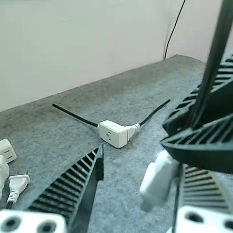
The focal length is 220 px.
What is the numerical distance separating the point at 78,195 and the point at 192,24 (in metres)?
0.765

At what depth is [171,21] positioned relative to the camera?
65.6 cm

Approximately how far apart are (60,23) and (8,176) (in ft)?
1.044

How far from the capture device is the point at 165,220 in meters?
0.226

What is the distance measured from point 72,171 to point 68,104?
0.365 metres

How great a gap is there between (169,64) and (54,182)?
618 millimetres

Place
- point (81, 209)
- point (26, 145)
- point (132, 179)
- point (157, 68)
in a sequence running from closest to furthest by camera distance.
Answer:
point (81, 209) → point (132, 179) → point (26, 145) → point (157, 68)

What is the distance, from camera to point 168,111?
416 mm

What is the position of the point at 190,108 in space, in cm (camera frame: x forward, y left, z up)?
(9.7, -3.3, 0.4)

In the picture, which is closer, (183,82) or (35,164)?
(35,164)

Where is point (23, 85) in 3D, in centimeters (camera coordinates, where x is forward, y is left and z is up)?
(45.0, 19.2, 6.2)

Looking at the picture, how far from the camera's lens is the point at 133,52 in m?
0.609

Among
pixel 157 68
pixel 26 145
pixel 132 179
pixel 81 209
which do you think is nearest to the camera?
pixel 81 209

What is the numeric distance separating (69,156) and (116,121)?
114 mm

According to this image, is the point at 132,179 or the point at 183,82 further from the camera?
the point at 183,82

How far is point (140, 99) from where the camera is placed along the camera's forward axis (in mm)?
465

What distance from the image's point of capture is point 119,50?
1.889 ft

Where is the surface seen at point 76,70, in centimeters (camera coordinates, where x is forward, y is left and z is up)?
(51.5, 9.5, 10.9)

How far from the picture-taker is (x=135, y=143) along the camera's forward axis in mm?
337

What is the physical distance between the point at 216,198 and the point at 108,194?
18.7cm

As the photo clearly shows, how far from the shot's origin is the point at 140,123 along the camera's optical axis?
36.7 centimetres

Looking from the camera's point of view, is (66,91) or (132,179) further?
(66,91)

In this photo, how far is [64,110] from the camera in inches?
16.32
